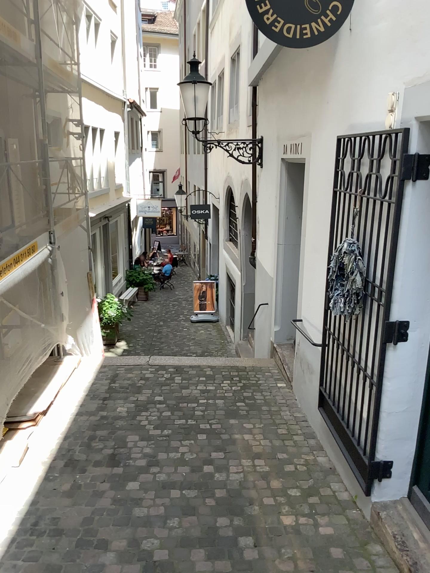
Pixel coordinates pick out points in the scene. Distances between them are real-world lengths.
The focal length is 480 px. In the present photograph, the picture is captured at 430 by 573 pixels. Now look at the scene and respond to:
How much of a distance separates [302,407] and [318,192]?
185 cm

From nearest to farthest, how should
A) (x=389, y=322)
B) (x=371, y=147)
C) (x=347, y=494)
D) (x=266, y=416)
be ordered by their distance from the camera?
1. (x=389, y=322)
2. (x=371, y=147)
3. (x=347, y=494)
4. (x=266, y=416)

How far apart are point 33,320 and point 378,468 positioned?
3317 mm

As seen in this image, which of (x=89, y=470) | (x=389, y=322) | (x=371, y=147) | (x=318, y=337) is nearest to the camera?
(x=389, y=322)

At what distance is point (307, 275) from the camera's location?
4090mm

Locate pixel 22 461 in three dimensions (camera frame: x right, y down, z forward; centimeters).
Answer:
(-143, 130, 353)

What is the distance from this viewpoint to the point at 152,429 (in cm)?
412

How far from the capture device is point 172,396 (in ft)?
16.2

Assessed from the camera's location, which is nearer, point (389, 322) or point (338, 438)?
point (389, 322)

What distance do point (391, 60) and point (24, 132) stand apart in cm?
327

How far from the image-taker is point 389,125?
246 centimetres

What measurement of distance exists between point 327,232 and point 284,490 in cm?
190

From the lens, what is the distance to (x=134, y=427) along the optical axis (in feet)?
13.7

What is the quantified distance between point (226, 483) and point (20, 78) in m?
3.80

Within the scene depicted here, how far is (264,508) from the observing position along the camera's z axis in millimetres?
2988

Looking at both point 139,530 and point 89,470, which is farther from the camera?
point 89,470

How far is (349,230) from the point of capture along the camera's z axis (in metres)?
3.04

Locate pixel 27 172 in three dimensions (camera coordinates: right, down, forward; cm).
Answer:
(-176, -105, 446)

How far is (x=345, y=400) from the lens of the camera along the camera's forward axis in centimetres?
319

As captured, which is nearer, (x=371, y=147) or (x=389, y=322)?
(x=389, y=322)

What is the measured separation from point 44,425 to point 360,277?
9.83ft

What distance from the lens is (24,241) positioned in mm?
4527

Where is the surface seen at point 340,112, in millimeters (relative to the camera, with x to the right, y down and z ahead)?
(856, -1189, 3287)
